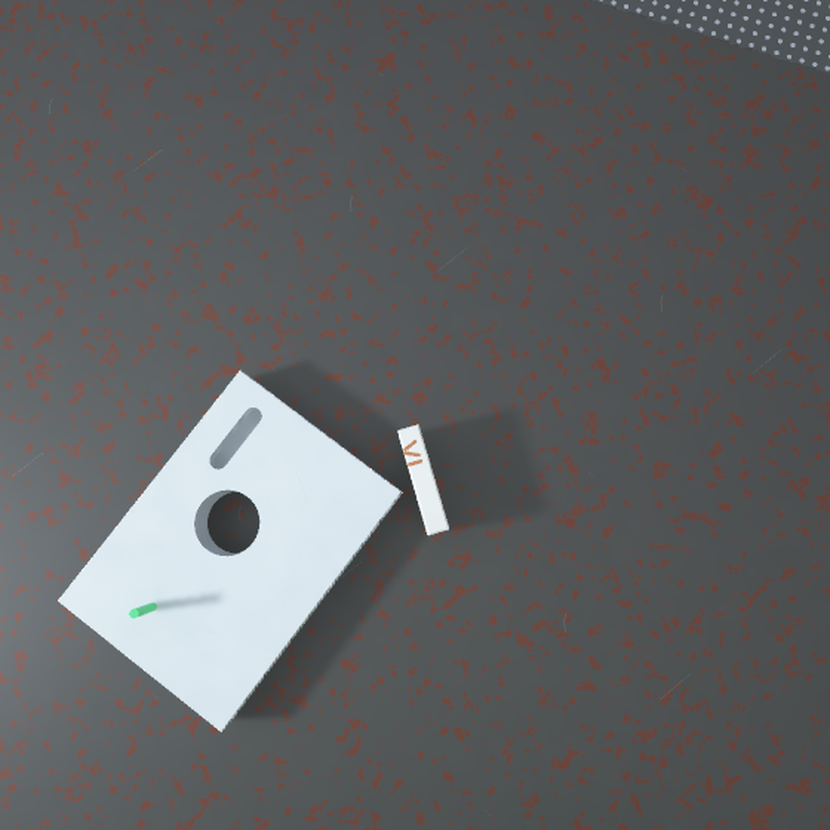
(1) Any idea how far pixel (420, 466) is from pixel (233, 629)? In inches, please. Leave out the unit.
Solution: 4.5
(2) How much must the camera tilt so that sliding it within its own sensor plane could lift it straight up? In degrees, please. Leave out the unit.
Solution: 83
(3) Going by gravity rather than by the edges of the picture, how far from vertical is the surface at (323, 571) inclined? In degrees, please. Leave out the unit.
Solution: 90
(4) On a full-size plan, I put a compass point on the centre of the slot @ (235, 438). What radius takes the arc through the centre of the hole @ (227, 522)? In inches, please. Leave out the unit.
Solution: 1.6
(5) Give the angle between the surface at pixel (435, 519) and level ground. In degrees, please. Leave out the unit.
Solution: 0
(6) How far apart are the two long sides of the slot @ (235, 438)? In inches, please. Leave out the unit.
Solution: 0.3
